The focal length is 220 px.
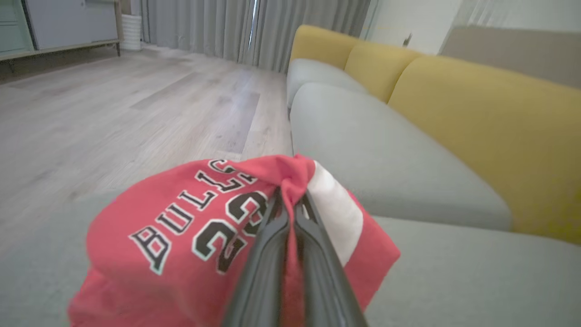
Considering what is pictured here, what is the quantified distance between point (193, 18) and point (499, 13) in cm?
326.5

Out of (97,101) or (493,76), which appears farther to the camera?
(97,101)

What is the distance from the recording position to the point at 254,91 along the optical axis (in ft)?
7.063

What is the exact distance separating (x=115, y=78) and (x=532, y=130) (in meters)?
2.390

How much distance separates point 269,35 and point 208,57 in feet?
2.971

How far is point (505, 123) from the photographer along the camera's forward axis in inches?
28.52

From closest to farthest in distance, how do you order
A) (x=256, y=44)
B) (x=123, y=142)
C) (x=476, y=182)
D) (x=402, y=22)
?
(x=476, y=182), (x=123, y=142), (x=402, y=22), (x=256, y=44)

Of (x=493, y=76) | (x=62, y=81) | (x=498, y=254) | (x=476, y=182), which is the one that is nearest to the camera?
(x=498, y=254)

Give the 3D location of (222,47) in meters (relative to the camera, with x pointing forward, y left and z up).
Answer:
(3.110, 0.982, 1.808)

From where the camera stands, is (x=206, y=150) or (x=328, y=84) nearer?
(x=206, y=150)

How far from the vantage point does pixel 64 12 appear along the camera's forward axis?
144.0 cm

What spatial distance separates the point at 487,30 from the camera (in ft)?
3.866

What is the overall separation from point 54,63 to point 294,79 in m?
1.913

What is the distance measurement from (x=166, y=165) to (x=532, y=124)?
1.324m

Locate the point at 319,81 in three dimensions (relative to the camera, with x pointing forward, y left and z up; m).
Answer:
(1.467, -0.189, 0.614)

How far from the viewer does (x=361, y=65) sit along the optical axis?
6.619 ft

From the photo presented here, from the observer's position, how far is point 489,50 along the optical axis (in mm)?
1160

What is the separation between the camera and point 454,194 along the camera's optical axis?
0.580 meters

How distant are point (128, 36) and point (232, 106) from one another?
1.741 m

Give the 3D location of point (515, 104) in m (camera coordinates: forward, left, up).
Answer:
(0.704, -0.749, 0.233)

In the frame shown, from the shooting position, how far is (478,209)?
1.894 feet

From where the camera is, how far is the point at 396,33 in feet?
6.985

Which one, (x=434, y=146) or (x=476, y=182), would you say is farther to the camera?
(x=434, y=146)
